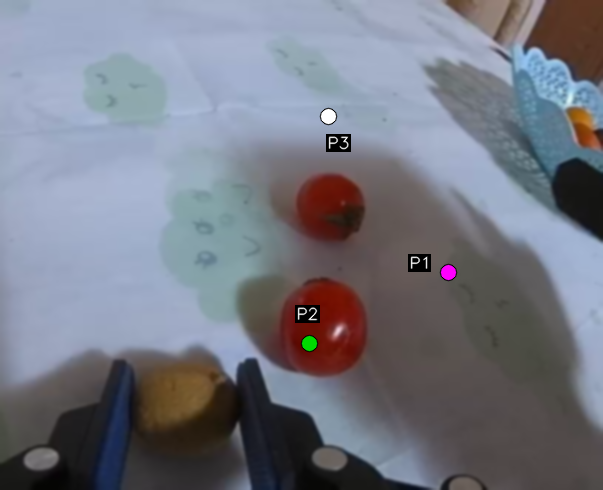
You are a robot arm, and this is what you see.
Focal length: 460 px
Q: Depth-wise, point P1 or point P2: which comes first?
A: point P2
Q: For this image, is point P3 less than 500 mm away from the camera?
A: Yes
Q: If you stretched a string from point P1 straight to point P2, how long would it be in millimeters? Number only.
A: 93
